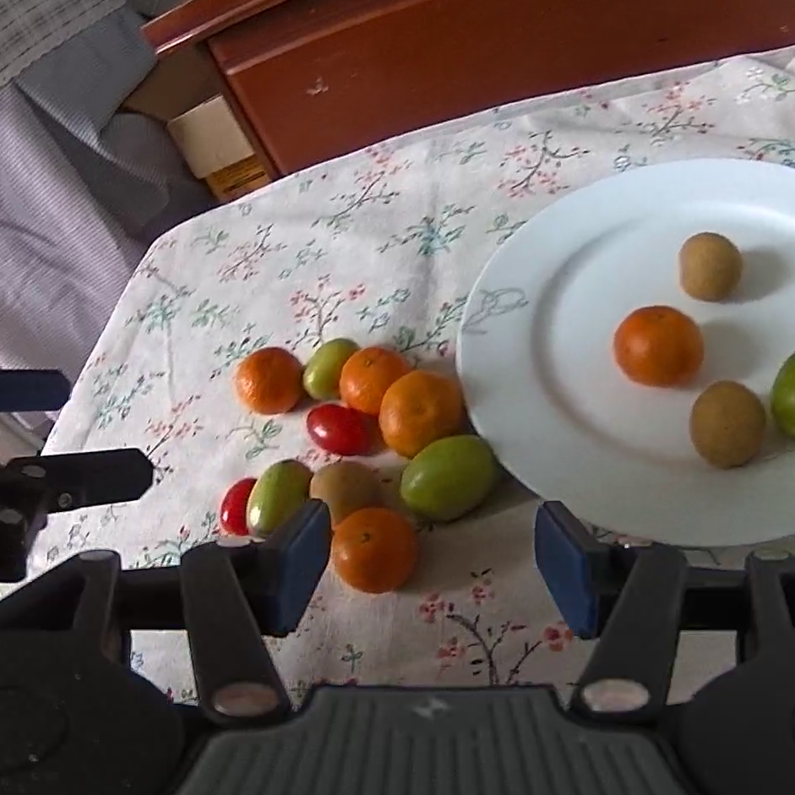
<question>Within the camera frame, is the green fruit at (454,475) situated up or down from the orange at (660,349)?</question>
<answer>down</answer>
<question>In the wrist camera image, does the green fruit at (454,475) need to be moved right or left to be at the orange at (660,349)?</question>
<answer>right</answer>
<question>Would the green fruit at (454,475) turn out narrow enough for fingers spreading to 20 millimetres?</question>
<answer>No.</answer>
